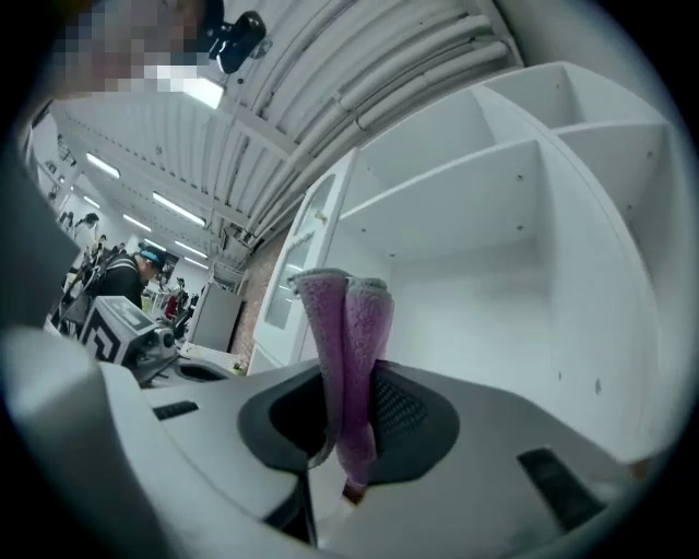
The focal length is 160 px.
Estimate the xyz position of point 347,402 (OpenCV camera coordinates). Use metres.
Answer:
(-0.001, 0.076, 0.086)

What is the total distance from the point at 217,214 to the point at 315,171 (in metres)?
2.454

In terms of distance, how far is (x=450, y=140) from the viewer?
35.3 centimetres

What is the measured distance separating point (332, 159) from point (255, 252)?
117.30 inches

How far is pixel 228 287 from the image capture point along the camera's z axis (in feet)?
10.617

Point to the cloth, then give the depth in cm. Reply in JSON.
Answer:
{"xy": [351, 351], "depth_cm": 8.8}

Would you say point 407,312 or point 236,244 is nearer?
point 407,312

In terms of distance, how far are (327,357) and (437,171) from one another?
276mm

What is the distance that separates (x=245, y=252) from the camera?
3.582 m

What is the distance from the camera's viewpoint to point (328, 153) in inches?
41.93

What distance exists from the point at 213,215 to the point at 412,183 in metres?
3.980

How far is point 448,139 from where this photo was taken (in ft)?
1.157

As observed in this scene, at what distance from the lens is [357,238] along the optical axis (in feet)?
1.356

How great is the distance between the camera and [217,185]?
6.622 ft

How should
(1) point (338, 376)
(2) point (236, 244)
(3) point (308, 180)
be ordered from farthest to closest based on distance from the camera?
(2) point (236, 244), (3) point (308, 180), (1) point (338, 376)

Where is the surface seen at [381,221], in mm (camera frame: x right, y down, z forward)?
(68, -119, 336)

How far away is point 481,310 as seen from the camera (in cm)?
29.7

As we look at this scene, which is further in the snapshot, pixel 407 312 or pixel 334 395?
pixel 407 312
